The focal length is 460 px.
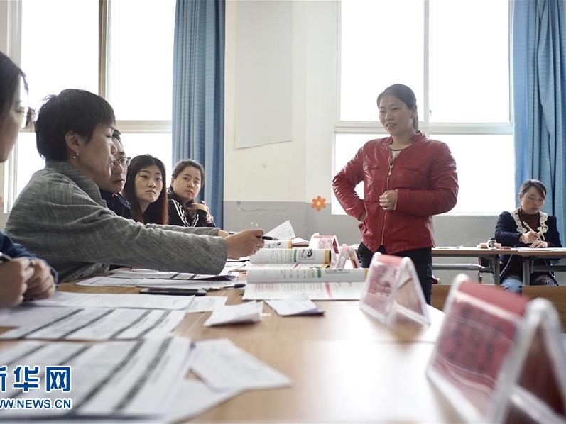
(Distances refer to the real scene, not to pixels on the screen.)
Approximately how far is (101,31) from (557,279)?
4526 mm

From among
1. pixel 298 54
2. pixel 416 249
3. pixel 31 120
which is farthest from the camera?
pixel 298 54

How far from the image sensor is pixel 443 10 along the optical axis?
4.06 m

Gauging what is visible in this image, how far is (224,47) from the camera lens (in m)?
3.77

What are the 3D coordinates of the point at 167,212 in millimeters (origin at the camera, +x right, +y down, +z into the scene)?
(-626, 2, 2488)

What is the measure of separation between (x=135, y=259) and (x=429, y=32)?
148 inches

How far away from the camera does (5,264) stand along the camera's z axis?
0.76 metres

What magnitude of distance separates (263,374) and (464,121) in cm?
407

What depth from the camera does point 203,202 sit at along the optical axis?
137 inches

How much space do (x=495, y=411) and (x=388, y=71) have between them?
159 inches

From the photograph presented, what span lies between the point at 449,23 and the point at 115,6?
2980mm

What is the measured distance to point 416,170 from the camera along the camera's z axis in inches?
76.2

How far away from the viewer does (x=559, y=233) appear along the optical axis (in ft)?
12.5

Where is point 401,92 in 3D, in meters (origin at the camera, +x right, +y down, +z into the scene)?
(0.52, -0.52, 2.00)

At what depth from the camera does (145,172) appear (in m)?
2.32

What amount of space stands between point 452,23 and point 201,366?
14.2 ft

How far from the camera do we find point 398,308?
0.85m

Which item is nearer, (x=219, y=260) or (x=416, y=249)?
(x=219, y=260)

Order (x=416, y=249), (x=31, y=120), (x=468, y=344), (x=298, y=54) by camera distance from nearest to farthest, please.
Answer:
(x=468, y=344) → (x=31, y=120) → (x=416, y=249) → (x=298, y=54)

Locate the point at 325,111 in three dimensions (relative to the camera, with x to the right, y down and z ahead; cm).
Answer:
(37, -88, 400)

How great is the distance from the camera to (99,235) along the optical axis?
110cm
